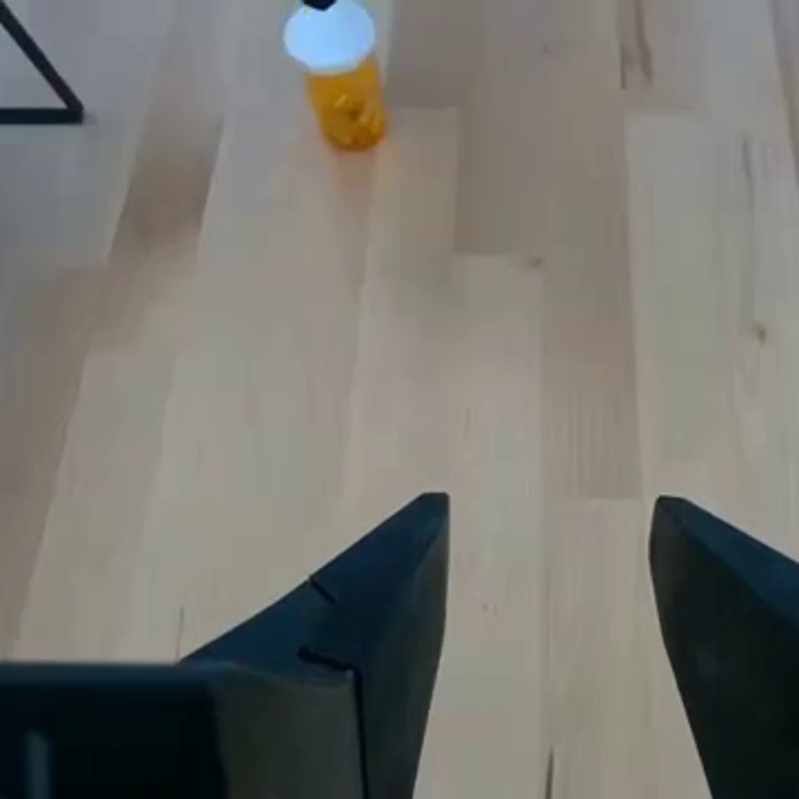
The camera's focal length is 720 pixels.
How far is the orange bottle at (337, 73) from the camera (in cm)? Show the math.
Actual size ≈ 3.6 cm
Edges: (307, 78), (377, 68)
Size in pixels = √((377 − 307)² + (78 − 68)²) = 71 px
Depth = focal length × actual size ÷ size in pixels = 720 × 3.6 ÷ 71 = 36.5 cm
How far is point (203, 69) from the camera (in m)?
0.437
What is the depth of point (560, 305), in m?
0.374
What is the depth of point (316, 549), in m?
0.333
